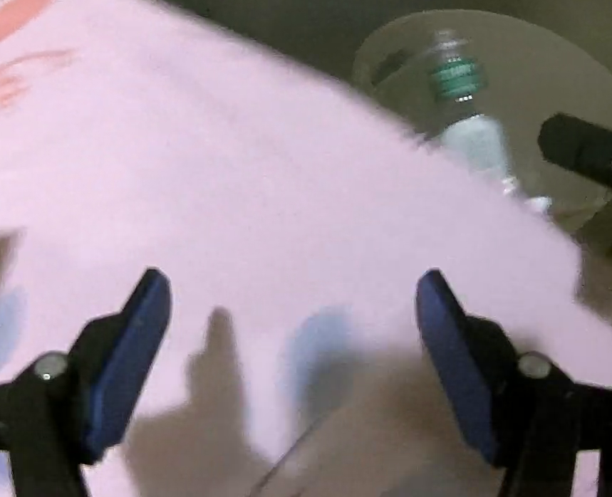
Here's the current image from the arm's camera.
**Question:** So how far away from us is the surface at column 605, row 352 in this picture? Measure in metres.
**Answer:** About 0.146 metres

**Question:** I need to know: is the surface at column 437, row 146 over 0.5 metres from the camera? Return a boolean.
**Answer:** False

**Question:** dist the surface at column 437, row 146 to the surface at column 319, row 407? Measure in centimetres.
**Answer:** About 11.9 centimetres

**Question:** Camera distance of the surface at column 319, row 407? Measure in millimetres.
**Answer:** About 141 millimetres

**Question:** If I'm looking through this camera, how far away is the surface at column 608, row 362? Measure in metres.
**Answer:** About 0.144 metres

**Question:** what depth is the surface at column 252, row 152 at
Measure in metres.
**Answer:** About 0.188 metres

